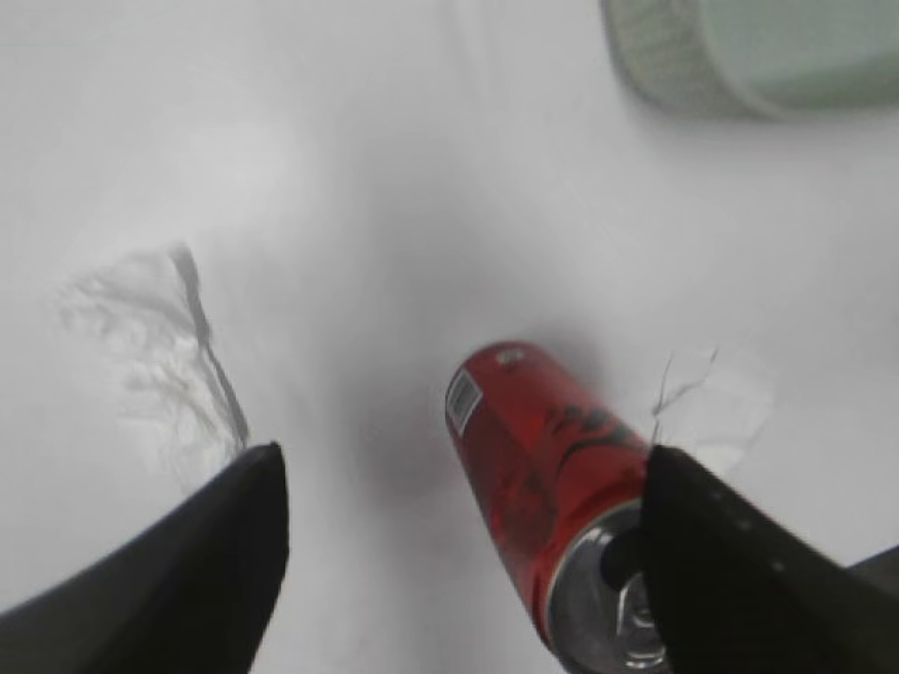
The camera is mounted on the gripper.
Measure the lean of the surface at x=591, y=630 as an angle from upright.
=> 88°
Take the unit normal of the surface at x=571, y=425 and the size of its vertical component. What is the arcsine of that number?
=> 2°
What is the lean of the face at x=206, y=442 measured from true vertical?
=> 82°
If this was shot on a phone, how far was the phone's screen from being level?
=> 17°
